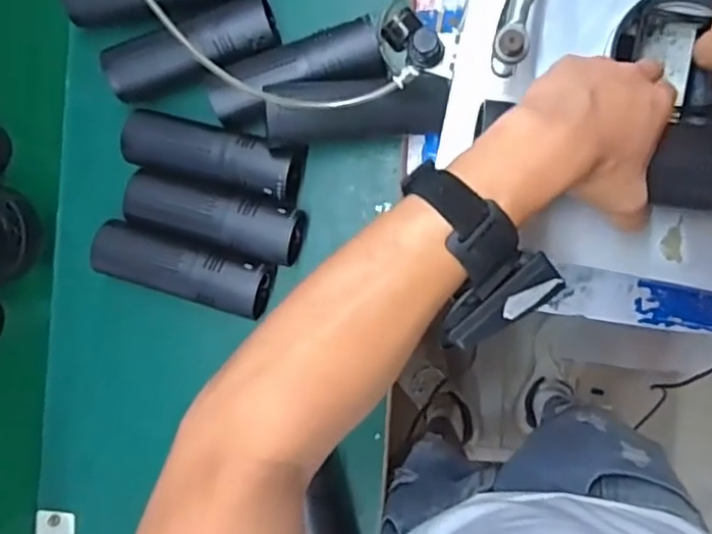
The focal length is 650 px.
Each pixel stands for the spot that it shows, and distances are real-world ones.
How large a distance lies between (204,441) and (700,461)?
1.25m

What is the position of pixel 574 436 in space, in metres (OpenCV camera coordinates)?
(0.229, 0.177, 0.681)

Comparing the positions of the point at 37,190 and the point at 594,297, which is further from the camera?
the point at 37,190

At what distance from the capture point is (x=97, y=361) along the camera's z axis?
688 millimetres

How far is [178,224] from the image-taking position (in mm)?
600

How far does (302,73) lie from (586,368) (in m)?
0.96

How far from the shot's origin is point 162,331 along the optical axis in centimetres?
72.1

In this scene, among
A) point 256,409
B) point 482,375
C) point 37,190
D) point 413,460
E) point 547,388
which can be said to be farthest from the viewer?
point 482,375

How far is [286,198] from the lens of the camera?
0.59 meters

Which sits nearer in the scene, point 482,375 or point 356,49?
point 356,49

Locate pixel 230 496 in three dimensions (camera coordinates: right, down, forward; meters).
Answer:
(-0.052, 0.096, 0.276)

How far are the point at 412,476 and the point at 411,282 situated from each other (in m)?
0.40

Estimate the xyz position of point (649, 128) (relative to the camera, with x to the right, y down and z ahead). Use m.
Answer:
(0.167, -0.079, 0.364)

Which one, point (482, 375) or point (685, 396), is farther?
point (482, 375)

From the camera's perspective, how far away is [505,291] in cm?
35.2

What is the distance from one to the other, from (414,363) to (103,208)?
73.0cm

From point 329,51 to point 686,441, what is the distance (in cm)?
108.2

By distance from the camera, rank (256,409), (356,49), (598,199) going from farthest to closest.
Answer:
(356,49), (598,199), (256,409)

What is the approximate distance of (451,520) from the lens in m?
0.51

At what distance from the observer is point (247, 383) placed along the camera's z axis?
302 millimetres

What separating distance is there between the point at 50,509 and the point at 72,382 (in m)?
0.13

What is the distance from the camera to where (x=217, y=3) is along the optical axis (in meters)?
0.60

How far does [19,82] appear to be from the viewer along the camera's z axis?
0.67 meters
